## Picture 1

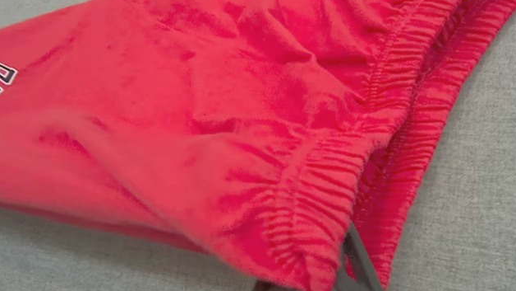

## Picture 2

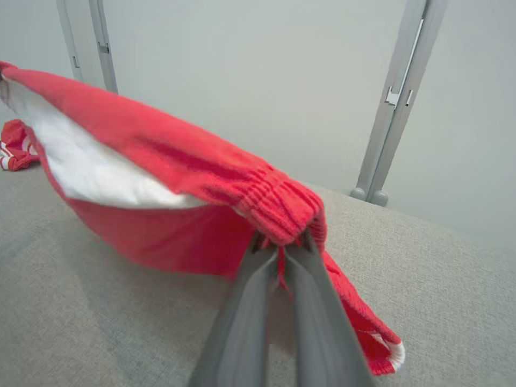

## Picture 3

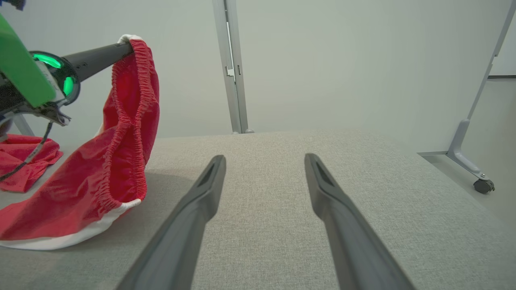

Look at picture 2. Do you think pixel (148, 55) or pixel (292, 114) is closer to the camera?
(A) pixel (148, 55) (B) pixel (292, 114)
(B) pixel (292, 114)
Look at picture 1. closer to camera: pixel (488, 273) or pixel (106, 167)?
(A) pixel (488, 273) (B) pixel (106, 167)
(A) pixel (488, 273)
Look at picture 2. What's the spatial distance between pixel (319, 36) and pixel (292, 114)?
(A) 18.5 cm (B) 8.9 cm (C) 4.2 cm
(A) 18.5 cm
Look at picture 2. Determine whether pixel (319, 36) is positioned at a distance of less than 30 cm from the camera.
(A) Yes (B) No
(B) No
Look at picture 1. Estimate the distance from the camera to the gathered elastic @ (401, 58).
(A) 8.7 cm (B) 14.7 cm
(B) 14.7 cm
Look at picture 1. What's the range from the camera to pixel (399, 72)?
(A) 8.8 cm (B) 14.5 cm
(B) 14.5 cm
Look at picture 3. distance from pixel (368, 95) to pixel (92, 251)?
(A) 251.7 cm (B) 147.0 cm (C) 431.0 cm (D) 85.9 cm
(D) 85.9 cm
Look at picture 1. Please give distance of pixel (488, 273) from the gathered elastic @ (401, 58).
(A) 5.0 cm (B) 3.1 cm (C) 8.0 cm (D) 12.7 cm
(C) 8.0 cm
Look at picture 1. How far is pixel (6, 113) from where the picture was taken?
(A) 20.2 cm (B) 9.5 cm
(A) 20.2 cm
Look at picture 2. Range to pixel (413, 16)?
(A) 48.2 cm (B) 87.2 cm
(A) 48.2 cm
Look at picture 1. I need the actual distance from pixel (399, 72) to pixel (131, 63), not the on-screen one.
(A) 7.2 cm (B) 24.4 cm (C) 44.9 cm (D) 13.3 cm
(D) 13.3 cm
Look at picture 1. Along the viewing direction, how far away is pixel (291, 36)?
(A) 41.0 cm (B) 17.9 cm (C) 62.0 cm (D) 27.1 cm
(B) 17.9 cm
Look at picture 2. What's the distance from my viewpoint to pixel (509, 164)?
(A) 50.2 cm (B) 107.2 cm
(A) 50.2 cm
